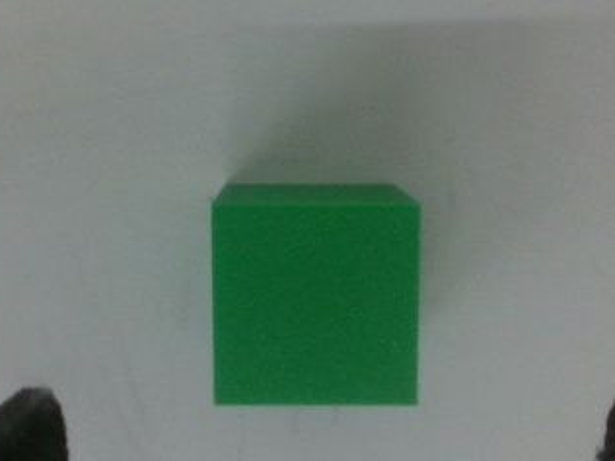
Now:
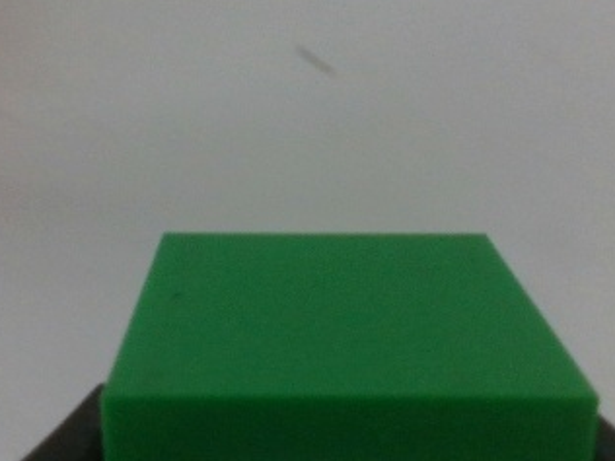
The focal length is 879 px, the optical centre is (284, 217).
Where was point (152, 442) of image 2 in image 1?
moved
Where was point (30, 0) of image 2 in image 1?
out of view
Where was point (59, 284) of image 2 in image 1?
out of view
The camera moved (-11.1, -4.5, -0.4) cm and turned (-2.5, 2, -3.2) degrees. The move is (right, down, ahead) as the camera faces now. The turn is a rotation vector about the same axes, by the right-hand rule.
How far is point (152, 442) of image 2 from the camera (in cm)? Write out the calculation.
In image 1: it moved, so can't triangulate
Depth ≈ 9.8 cm
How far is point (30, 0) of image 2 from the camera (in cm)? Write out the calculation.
In image 1: out of view, so can't triangulate
Depth ≈ 23.3 cm
